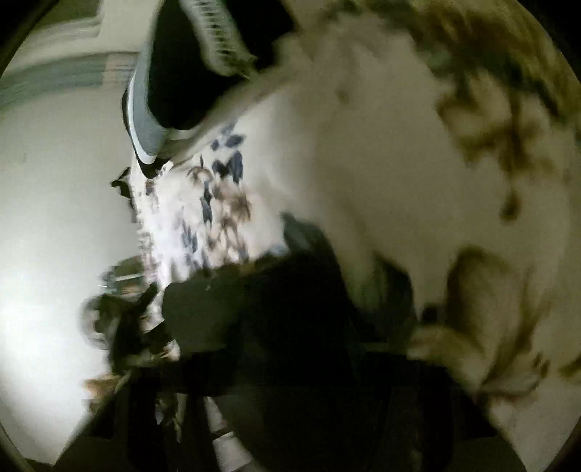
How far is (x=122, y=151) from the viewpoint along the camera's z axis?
50.42 inches

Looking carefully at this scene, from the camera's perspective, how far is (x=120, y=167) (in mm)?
1288
